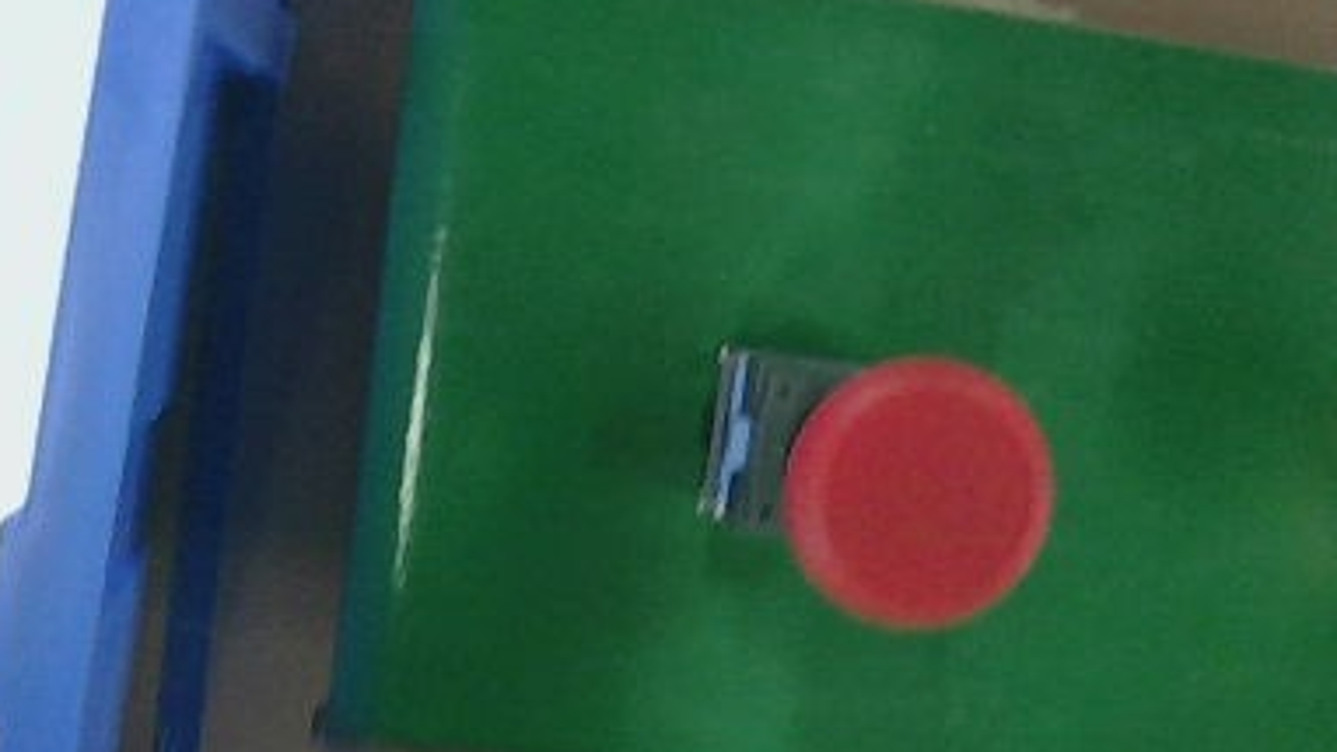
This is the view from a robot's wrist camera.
Would you say the red button is wider than 2 centimeters? Write 1 for yes and 0 for no.
=> 1
Does the red button have to shift right or left so it's in the horizontal middle of the photo?
=> left
